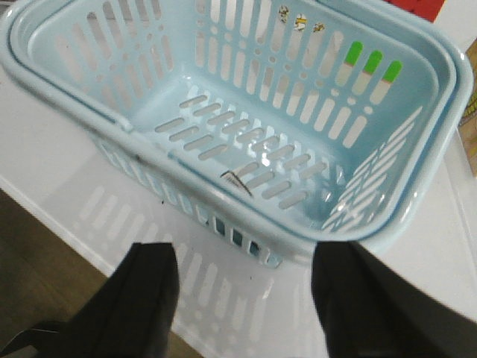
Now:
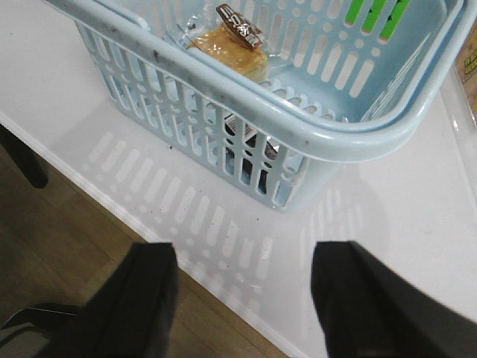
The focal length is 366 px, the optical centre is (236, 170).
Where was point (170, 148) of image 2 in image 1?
[161, 202]
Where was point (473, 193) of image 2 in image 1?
[468, 245]
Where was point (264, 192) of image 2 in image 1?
[256, 255]
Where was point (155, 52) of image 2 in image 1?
[137, 156]
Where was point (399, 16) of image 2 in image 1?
[391, 81]
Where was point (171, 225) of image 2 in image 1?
hidden
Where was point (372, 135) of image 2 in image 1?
hidden
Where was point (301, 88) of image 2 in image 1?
[295, 135]
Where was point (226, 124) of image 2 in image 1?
hidden
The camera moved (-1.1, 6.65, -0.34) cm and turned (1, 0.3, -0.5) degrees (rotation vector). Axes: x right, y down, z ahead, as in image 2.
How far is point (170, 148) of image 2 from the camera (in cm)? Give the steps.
Same point in image 1: (161, 202)
Lens distortion: small
Without the rotation = (161, 202) rotated by (-1, -0.3, 0.5) degrees = (159, 208)
Shift in y = 208 - 148 = 60 px
Pixels from centre = 208 - 170 = 38 px
Depth = (focal length × move down - pixels from centre × move ahead) / shift = (366 × 6.65 - 38 × (-0.34)) / 60 = (2433.9 - (-12.92)) / 60 = 2446.82 / 60 = 40.8 cm
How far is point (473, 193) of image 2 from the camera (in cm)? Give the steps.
Same point in image 1: (468, 245)
Lens distortion: small
Without the rotation = (468, 245) rotated by (-1, -0.3, 0.5) degrees = (466, 253)
Shift in y = 253 - 193 = 60 px
Pixels from centre = 253 - 170 = 83 px
Depth = (focal length × move down - pixels from centre × move ahead) / shift = (366 × 6.65 - 83 × (-0.34)) / 60 = (2433.9 - (-28.22)) / 60 = 2462.12 / 60 = 41.0 cm
